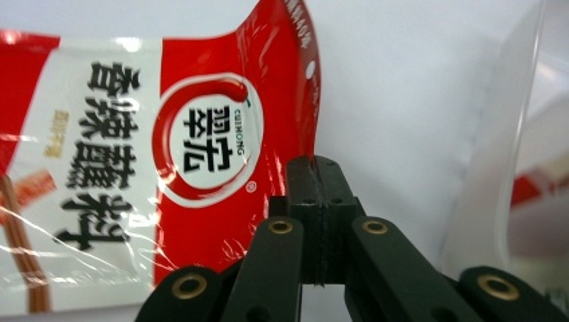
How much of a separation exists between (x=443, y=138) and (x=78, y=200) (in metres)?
0.189

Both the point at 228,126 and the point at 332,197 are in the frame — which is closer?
the point at 332,197

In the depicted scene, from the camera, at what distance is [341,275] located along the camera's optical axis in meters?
0.078

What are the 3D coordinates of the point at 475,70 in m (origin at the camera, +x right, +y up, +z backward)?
(0.132, 0.062, -0.199)

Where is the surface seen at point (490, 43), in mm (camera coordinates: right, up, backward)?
(153, 87, -214)

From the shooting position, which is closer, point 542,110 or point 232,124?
point 232,124

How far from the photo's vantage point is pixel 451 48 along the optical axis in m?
0.207

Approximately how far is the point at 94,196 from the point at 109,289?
40 millimetres

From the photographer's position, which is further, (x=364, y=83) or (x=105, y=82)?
(x=364, y=83)

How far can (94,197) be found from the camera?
0.417ft

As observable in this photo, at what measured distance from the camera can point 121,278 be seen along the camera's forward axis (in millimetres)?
115

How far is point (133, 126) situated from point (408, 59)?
0.579 feet

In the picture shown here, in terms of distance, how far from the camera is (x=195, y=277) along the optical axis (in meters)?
0.058

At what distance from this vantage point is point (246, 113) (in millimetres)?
154

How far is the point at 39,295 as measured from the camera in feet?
0.352

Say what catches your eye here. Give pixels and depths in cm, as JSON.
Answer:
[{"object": "packet", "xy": [201, 146], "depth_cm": 14.6}]

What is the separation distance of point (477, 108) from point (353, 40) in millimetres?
91

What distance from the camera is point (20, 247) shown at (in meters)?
0.111
